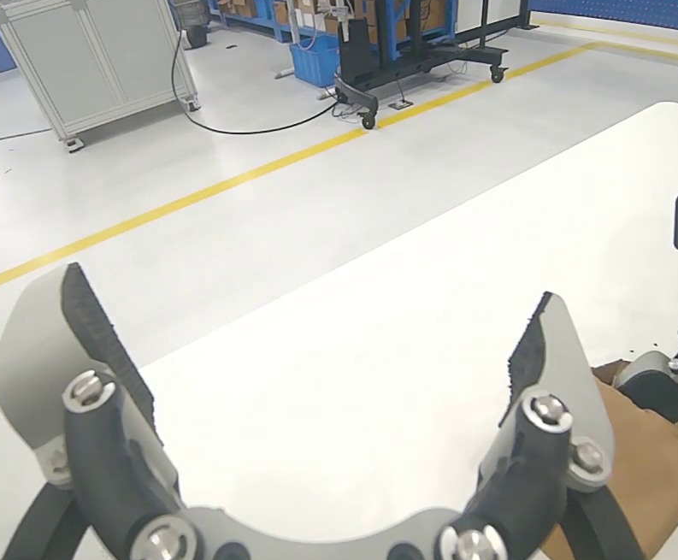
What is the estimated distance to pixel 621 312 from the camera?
404mm

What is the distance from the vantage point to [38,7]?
216.8 centimetres

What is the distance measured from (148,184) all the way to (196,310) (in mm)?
1095

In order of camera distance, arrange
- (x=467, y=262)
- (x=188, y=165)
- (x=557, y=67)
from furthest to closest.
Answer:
(x=557, y=67) > (x=188, y=165) > (x=467, y=262)

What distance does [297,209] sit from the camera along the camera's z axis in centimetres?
173.3

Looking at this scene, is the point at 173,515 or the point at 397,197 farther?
the point at 397,197

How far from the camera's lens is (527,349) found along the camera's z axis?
4.21 inches

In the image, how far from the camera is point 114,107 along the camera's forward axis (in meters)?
2.636

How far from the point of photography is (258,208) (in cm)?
177.1

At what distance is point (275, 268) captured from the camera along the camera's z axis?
146.2 centimetres

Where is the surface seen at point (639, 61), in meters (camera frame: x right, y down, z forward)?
(1.921, -1.393, 2.539)

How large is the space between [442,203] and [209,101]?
2.209m

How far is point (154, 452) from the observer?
0.256ft

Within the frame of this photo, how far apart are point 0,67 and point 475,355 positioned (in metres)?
6.384

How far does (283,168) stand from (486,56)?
1528 millimetres

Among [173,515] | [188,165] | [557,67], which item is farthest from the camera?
[557,67]

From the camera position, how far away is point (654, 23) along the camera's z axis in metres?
2.599

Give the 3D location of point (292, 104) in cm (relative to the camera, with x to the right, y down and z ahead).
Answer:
(-30.6, -116.1, 267.6)

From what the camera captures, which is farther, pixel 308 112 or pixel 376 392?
pixel 308 112

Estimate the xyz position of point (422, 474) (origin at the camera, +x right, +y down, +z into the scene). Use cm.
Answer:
(6.3, 14.8, 31.0)

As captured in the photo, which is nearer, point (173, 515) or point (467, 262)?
point (173, 515)

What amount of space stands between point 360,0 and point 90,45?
175.1 centimetres

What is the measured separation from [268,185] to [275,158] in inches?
10.68
